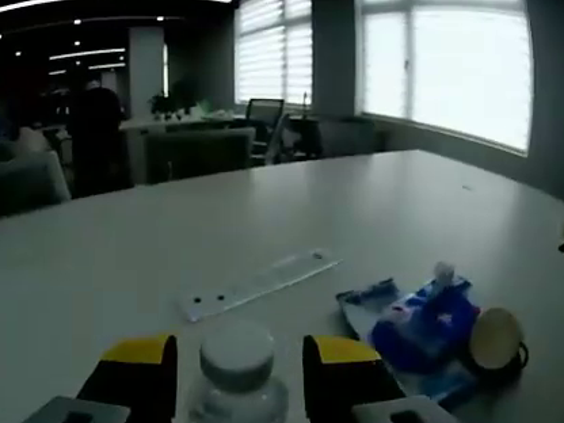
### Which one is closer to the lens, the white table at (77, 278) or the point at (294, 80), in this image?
the white table at (77, 278)

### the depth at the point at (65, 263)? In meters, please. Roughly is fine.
0.42 meters

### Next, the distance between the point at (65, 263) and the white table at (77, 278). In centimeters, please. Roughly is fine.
7 centimeters

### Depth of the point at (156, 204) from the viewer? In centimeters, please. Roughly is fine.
66 centimeters

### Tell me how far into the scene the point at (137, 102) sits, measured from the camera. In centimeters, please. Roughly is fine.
444 centimeters

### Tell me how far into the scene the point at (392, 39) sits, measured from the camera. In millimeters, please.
2150 millimeters

